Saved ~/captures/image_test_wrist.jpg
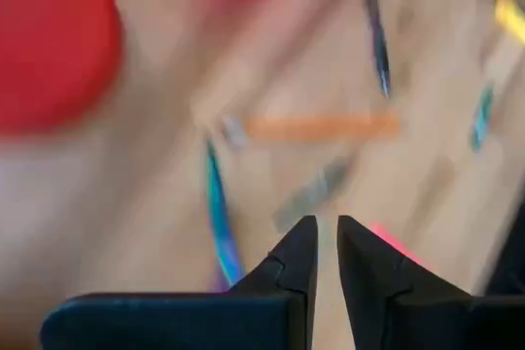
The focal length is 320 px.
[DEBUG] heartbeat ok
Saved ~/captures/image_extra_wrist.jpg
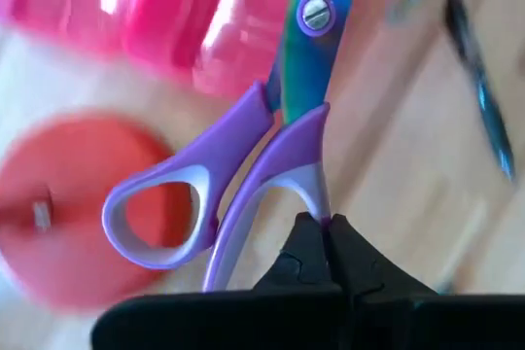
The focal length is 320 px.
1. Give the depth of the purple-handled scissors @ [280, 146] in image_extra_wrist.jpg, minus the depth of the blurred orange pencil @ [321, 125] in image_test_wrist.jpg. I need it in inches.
-7.9 inches.
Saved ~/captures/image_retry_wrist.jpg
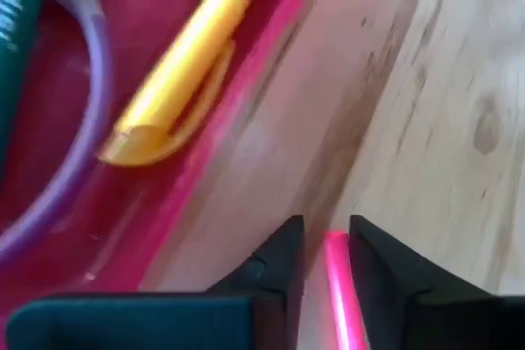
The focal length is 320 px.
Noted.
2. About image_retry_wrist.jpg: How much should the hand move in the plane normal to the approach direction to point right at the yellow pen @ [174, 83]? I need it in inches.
1.9 inches to the left and 2.0 inches up.
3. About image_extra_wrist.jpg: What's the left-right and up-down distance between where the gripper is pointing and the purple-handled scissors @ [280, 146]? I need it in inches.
0.7 inches to the left and 1.2 inches up.
